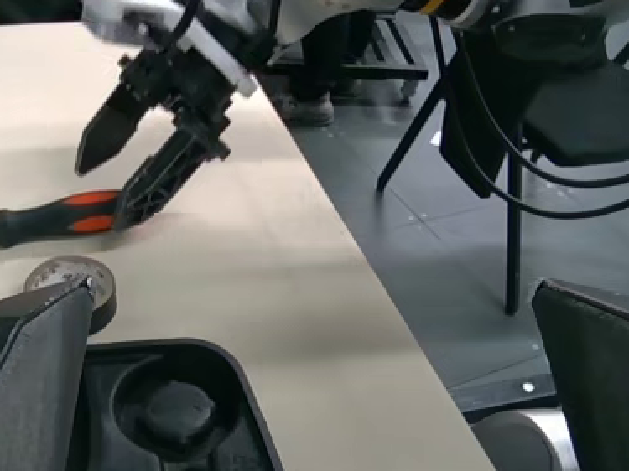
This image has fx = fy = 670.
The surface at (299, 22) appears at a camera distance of 0.39 m.
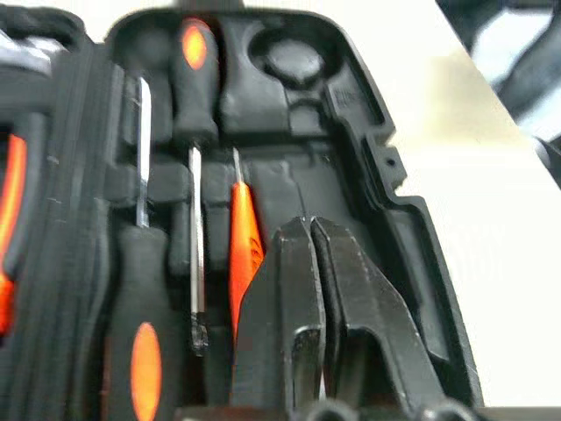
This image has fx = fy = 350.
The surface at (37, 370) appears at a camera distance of 0.10 m.
